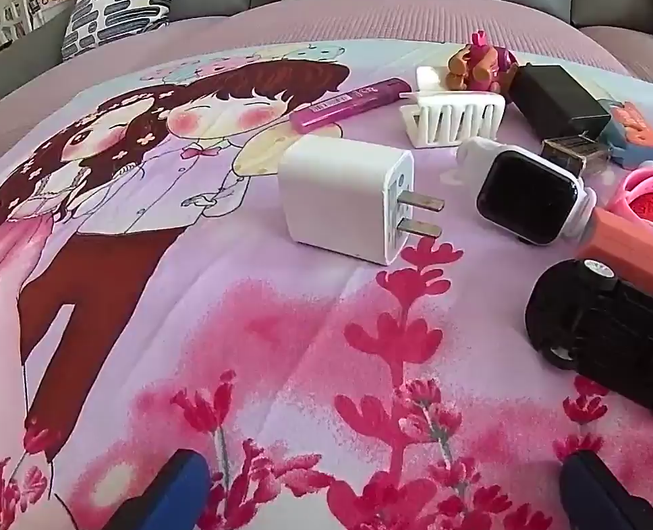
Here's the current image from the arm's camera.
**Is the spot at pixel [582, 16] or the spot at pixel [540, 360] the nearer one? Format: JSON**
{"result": "spot at pixel [540, 360]"}

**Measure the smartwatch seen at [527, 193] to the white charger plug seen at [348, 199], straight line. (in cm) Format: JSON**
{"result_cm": 7.1}

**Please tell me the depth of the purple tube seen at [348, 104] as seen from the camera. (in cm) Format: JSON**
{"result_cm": 24.7}

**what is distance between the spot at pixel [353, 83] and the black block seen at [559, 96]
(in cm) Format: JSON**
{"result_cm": 14.8}

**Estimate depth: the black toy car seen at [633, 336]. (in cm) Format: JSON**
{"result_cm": 9.5}

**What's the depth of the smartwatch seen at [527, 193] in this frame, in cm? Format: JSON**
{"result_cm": 14.8}

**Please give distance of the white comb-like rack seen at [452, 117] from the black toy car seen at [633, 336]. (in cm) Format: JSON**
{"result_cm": 15.0}

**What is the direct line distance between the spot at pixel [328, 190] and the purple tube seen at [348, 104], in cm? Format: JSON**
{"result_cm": 13.0}

